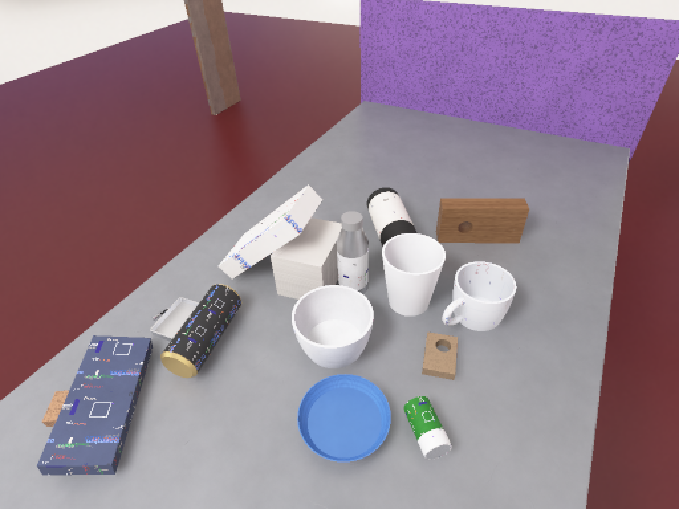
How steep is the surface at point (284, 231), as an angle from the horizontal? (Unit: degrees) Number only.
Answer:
89
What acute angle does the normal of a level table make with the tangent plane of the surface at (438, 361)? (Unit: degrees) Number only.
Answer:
90
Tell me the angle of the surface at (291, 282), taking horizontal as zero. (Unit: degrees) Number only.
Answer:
90
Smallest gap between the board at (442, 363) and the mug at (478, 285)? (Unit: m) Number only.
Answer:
0.013
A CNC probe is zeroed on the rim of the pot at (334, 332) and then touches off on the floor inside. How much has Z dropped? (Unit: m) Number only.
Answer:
0.058
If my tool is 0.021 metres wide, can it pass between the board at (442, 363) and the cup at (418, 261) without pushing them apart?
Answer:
yes
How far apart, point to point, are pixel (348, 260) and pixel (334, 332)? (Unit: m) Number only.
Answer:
0.105
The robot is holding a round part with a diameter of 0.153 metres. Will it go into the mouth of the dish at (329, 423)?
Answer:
no
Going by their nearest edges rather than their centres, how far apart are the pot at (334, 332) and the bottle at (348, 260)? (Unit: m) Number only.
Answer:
0.038
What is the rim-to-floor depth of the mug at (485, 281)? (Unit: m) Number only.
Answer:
0.064
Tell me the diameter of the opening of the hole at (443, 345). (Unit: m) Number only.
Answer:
0.021
